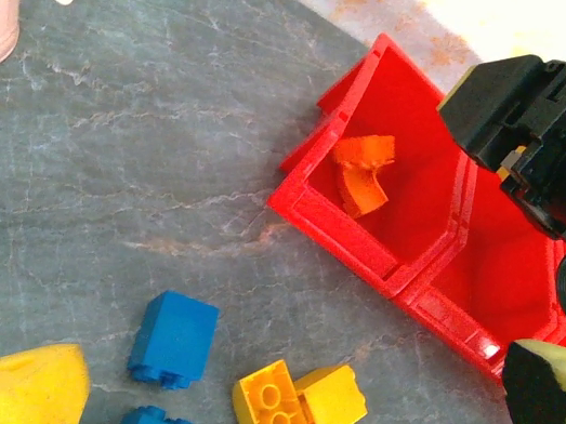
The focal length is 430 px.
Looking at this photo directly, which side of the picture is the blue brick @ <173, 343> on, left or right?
left
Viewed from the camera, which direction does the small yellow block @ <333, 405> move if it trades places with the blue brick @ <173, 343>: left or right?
left
